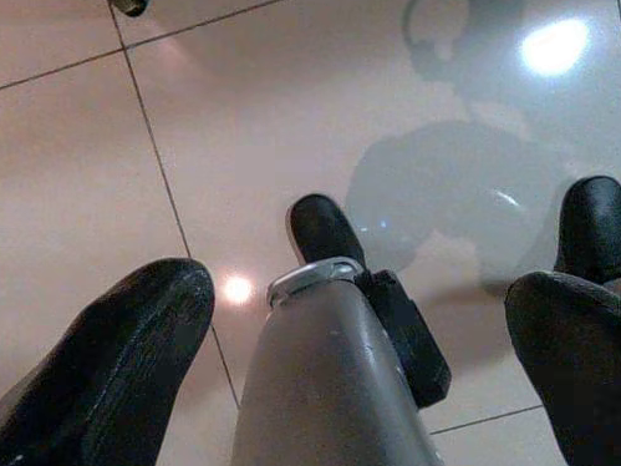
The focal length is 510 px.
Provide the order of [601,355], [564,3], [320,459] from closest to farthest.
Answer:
[601,355] < [320,459] < [564,3]

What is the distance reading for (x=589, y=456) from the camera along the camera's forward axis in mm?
80

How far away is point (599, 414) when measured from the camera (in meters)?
0.08

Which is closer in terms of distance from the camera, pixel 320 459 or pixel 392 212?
pixel 320 459

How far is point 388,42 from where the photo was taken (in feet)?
1.86

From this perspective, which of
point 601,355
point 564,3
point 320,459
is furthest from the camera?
point 564,3

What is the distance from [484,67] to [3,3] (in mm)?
548

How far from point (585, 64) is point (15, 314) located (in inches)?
29.12

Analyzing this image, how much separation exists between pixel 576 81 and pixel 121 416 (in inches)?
24.60

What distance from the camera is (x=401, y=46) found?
22.37 inches

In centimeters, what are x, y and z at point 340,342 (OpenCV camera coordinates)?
(1.2, 4.2, 19.3)

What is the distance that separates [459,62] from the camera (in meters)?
0.57

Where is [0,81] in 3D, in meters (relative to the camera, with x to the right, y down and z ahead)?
(-0.359, -0.175, 0.588)

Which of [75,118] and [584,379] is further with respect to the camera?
[75,118]

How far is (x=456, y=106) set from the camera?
0.57 metres

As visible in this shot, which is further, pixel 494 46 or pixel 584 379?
pixel 494 46

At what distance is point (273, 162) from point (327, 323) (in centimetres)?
40.5

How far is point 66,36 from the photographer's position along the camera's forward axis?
1.908ft

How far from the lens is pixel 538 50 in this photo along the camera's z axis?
562mm

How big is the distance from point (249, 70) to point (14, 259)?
0.37m

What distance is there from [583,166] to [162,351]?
0.60 metres

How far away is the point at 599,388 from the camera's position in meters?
0.08

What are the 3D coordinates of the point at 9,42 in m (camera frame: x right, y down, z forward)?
(-0.345, -0.217, 0.581)
